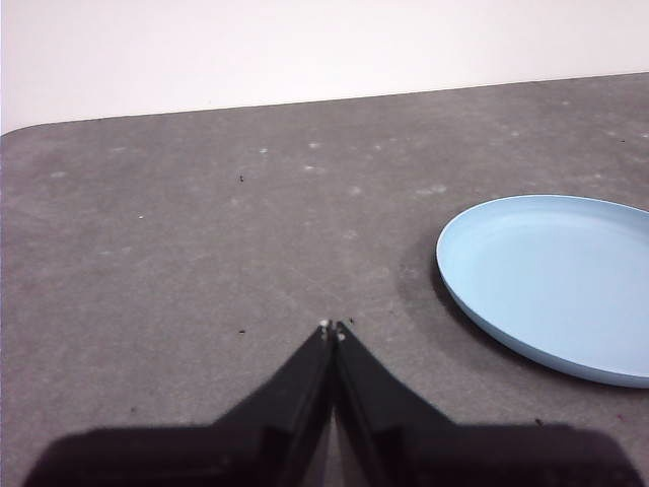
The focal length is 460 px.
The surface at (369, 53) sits seven hundred thirty-four millimetres from the camera.
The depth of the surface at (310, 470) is ninety-two millimetres.
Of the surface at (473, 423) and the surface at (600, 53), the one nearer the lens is the surface at (473, 423).
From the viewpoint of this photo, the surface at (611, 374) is two hundred forty-four millimetres away.
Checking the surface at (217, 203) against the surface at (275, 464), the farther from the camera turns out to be the surface at (217, 203).
